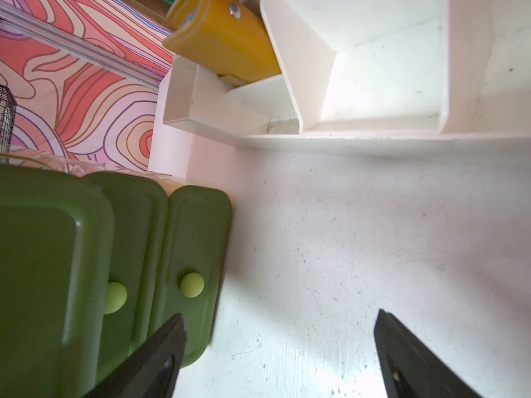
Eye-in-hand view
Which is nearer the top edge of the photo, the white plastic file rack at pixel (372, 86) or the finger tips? the white plastic file rack at pixel (372, 86)
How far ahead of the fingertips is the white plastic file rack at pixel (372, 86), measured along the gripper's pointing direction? 8.4 cm
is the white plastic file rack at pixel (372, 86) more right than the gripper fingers yes
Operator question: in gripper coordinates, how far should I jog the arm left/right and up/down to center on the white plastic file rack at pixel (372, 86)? 5.1 cm right; 8.4 cm up
